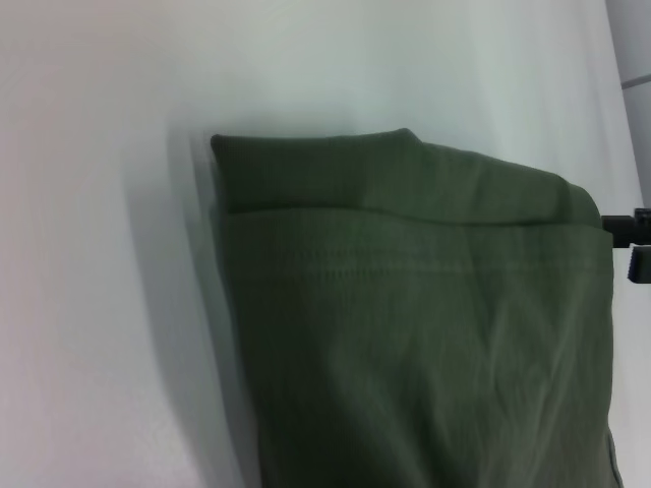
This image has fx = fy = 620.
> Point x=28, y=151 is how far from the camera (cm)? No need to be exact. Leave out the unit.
19
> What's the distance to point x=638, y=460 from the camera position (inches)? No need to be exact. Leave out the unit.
21
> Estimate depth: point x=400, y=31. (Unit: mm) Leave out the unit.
329
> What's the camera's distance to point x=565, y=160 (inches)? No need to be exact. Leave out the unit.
19
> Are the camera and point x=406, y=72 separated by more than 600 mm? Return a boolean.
false
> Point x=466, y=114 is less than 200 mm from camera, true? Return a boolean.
false
